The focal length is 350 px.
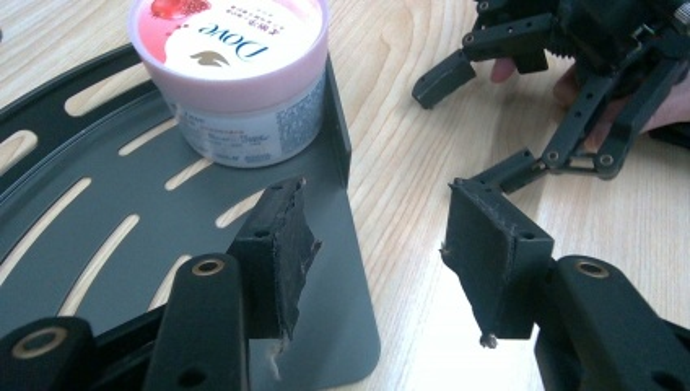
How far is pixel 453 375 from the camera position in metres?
0.166

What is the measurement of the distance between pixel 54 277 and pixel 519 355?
23.5cm

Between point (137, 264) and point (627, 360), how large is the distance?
0.198 metres

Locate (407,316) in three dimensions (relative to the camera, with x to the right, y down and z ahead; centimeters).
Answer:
(3.1, 6.1, 17.8)

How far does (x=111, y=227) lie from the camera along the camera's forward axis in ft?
0.622

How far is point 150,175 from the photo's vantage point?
0.207 m

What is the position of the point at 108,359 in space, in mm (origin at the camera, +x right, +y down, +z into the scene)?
(-42, 29, 62)

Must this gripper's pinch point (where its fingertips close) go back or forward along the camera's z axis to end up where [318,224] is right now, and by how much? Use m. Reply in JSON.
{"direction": "forward", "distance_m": 0.084}

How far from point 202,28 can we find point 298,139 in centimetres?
7.3

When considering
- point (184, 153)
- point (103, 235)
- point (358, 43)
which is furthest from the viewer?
point (358, 43)

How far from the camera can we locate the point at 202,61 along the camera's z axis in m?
0.157

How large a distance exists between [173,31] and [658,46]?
22.6 centimetres

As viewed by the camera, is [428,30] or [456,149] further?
[428,30]

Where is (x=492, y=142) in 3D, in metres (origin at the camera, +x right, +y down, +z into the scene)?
(0.099, -0.036, 0.238)

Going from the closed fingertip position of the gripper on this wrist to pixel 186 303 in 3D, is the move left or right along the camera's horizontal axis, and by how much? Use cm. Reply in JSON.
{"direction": "left", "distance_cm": 3.7}

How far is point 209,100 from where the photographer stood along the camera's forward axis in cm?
16.1

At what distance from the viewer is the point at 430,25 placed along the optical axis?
29.6cm

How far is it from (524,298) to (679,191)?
0.235m

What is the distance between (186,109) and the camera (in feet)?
0.566

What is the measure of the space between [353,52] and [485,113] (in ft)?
0.356

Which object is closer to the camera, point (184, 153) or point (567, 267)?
point (567, 267)

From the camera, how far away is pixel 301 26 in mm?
172

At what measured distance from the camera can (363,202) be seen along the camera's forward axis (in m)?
0.208

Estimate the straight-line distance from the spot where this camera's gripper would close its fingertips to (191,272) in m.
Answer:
0.060

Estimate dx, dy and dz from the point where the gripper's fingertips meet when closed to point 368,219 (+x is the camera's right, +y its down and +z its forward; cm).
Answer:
(0.4, 0.6, 9.0)

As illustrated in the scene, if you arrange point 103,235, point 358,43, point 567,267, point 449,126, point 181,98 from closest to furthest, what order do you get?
point 567,267 → point 181,98 → point 103,235 → point 449,126 → point 358,43

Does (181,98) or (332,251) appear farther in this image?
(332,251)
